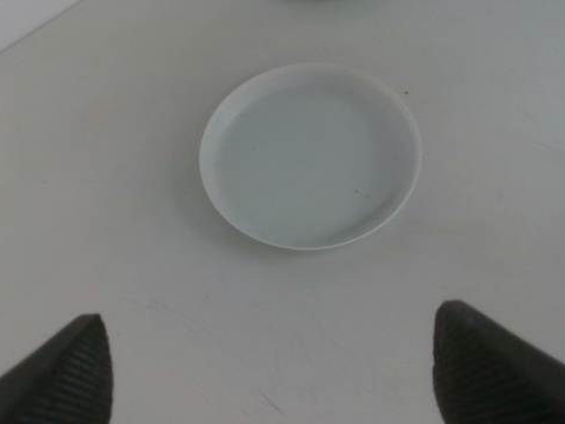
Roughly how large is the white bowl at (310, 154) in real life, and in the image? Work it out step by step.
True size ≈ 19.0 cm
Opposite edges: (200, 156), (419, 156)
Size in the image = 419 − 200 = 219 px
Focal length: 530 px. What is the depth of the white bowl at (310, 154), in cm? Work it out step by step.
Distance = focal length × true size ÷ size in the image = 530 × 19.0 ÷ 219 = 46.0 cm
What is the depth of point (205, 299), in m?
0.43
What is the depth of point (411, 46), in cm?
53.4
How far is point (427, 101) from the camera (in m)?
0.50
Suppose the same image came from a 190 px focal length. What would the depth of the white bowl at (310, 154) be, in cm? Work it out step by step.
Distance = focal length × true size ÷ size in the image = 190 × 19.0 ÷ 219 = 16.5 cm
